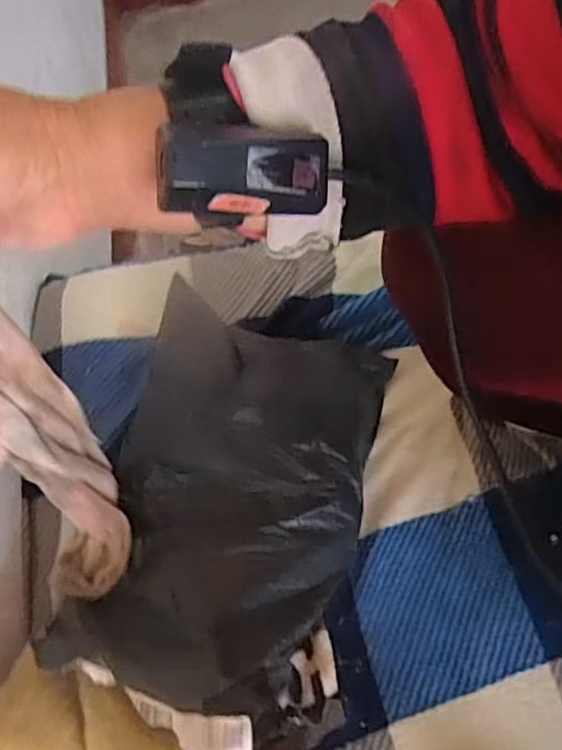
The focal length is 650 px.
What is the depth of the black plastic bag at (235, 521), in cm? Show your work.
Edges: (322, 338), (183, 712)
Physical span ≈ 32.9 cm
Apparent span = sqrt((322 - 183)^2 + (712 - 338)^2) = 399 px
Depth = focal length * physical span / apparent span = 650 * 32.9 / 399 = 53.6 cm
